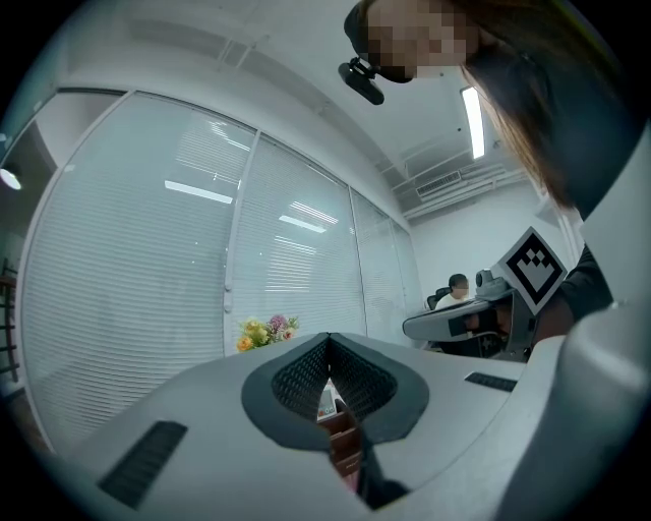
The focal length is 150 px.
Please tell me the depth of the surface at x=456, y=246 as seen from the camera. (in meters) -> 2.467 meters
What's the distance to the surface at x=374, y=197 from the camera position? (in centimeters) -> 209.3 centimeters
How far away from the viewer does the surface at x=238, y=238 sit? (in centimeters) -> 71.6 centimeters
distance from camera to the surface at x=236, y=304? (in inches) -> 25.2 inches
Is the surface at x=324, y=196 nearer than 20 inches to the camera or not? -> no
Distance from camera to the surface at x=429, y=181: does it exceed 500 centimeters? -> no
